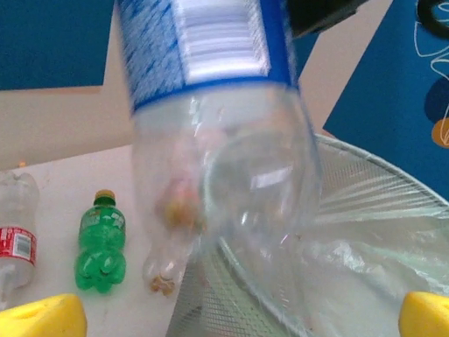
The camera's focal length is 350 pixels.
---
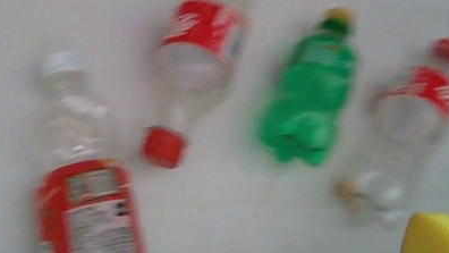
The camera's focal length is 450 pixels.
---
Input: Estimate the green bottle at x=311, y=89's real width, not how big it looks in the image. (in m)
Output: 0.060
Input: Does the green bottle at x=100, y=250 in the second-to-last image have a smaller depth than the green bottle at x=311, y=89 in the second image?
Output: No.
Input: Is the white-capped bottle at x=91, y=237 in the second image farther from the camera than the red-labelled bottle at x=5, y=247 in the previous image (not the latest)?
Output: No.
